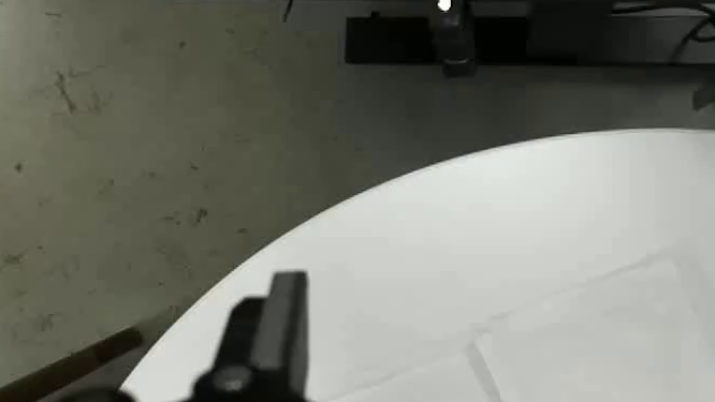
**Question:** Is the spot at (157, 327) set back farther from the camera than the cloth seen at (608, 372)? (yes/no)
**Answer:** yes

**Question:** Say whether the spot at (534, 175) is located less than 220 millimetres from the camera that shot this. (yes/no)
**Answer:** no

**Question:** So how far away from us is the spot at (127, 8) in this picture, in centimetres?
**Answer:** 135.6 centimetres.

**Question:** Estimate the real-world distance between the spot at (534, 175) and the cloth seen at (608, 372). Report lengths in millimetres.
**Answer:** It comes to 136 millimetres.

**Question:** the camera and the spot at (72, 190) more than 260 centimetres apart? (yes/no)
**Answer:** no

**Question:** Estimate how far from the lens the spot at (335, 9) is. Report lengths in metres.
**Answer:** I'd say 1.273 metres.

